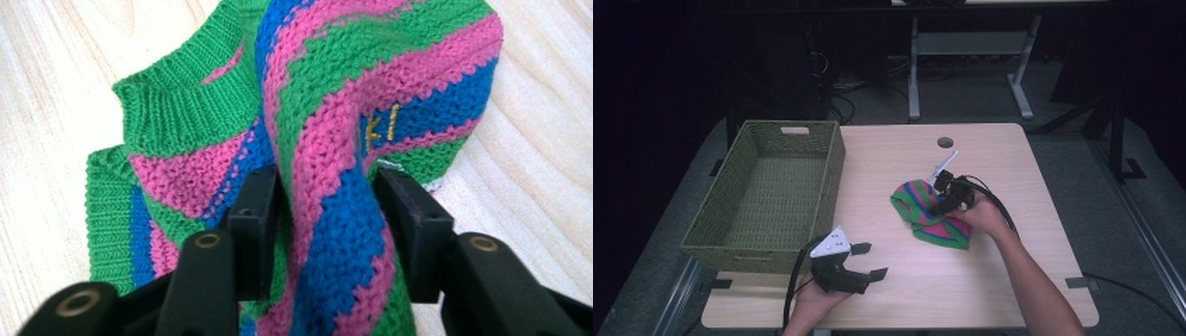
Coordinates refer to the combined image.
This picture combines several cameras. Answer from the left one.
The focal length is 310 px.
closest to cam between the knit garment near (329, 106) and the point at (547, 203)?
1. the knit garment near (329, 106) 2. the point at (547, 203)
1. the knit garment near (329, 106)
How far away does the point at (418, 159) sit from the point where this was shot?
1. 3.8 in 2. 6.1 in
1. 3.8 in
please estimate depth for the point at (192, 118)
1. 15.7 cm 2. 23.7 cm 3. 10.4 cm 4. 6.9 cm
3. 10.4 cm
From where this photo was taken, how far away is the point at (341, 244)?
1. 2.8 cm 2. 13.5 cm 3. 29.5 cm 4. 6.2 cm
4. 6.2 cm
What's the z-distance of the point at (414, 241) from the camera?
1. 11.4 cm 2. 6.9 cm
2. 6.9 cm
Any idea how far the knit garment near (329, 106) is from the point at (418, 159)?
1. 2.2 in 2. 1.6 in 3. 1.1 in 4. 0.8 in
2. 1.6 in
